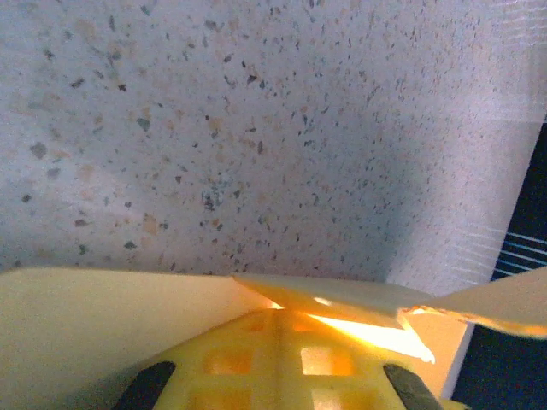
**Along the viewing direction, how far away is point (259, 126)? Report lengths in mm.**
94

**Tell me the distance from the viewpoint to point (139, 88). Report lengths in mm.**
67

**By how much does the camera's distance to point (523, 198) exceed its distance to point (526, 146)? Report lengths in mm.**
131

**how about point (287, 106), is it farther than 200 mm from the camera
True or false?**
False

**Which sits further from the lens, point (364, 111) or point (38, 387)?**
point (364, 111)

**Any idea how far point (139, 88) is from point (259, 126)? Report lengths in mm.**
35

